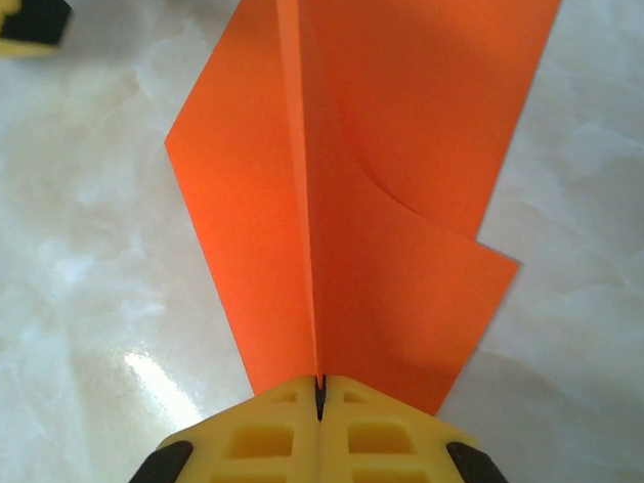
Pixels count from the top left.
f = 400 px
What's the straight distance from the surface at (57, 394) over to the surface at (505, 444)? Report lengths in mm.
approx. 126 millimeters
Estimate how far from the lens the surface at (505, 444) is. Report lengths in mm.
approx. 93 millimeters
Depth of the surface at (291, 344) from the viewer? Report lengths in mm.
approx. 109 millimeters
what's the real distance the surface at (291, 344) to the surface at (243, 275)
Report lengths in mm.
approx. 24 millimeters
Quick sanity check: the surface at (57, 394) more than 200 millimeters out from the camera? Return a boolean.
false
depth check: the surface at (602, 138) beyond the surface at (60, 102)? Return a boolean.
false
